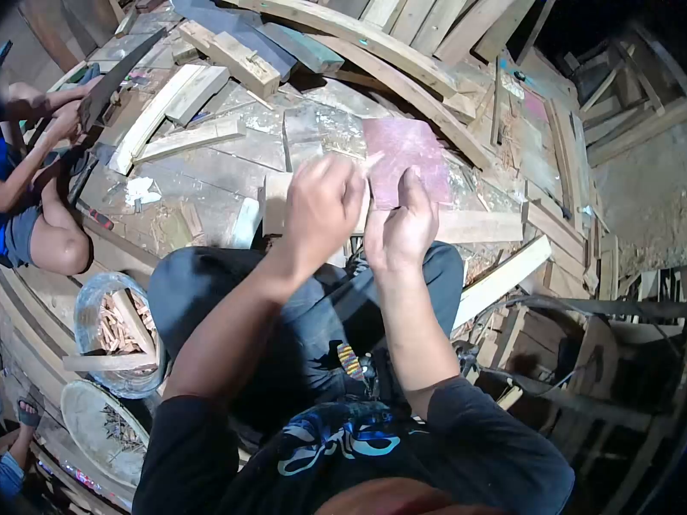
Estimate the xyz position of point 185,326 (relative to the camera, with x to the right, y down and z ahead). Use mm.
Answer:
(-188, 84, 266)

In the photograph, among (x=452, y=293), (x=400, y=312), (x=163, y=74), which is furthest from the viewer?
(x=163, y=74)

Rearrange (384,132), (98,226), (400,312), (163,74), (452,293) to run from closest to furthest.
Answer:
(384,132) < (400,312) < (452,293) < (98,226) < (163,74)

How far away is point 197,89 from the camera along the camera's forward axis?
622 millimetres

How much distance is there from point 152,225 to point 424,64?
1.002 m

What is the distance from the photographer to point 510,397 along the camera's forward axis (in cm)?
58.4

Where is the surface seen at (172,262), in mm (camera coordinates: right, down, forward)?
(-215, 7, 283)

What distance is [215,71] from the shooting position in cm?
63.7

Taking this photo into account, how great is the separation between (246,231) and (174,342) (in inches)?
16.40

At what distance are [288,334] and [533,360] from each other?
97.2 centimetres

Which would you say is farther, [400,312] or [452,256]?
[452,256]

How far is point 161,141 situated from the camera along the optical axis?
62.3 centimetres

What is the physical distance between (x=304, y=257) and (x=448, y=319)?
364mm

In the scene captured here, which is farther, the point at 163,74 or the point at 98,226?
the point at 163,74

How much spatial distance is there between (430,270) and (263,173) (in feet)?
1.695

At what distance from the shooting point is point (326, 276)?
0.573 metres

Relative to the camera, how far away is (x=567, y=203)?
0.964 m

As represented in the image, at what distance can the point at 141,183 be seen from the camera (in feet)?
2.004

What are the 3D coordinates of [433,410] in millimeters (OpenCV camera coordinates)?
(121, 203, 292)

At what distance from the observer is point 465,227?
811 millimetres

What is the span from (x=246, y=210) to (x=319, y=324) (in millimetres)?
363

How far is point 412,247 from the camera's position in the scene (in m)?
0.249
